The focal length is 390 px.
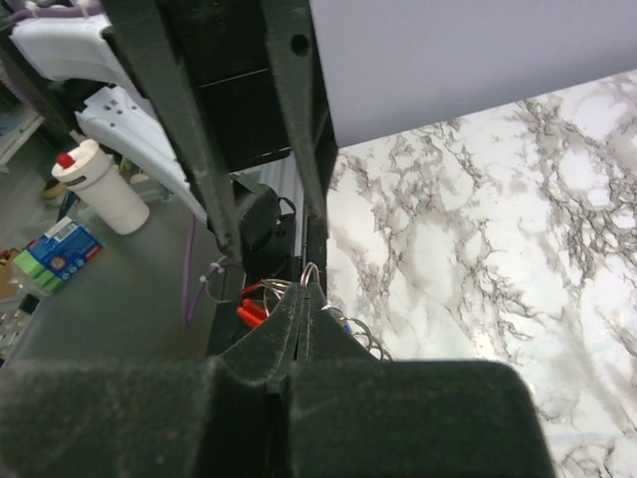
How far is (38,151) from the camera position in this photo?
2.539 meters

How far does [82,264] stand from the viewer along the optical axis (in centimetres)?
72.6

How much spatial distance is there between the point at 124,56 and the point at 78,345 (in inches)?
22.71

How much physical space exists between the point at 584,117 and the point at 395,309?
1.369 ft

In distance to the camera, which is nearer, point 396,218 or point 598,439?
point 598,439

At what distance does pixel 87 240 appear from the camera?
0.719 metres

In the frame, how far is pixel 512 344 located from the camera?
0.395m

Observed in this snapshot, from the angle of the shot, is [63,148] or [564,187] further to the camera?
[63,148]

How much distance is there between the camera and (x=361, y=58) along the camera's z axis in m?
0.634

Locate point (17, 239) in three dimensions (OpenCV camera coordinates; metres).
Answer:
(-1.780, -0.010, 2.263)

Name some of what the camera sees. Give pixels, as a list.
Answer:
- ring [309,270]

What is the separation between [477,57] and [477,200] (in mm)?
267

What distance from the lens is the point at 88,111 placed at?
445 mm

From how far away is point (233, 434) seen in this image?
0.044 m

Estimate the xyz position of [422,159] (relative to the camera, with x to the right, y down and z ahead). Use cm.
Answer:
(16.3, -13.0, 62.7)

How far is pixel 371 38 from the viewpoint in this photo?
612mm

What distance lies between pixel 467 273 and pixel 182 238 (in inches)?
18.84

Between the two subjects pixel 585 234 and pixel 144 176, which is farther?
pixel 144 176
